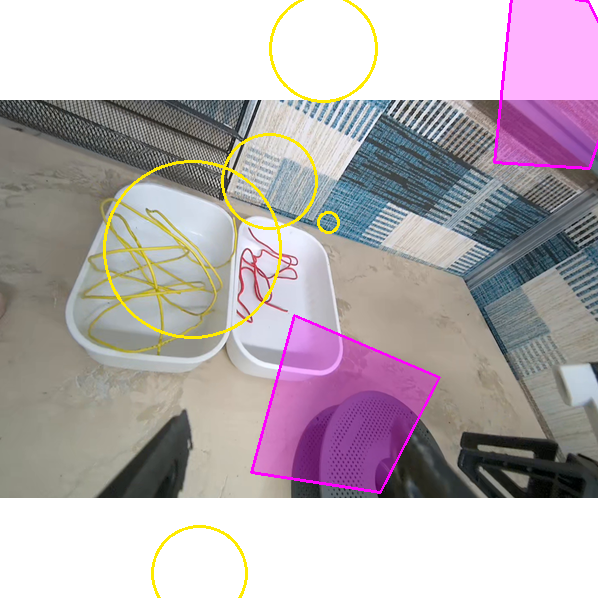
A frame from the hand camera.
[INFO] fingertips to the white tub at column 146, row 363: 25 cm
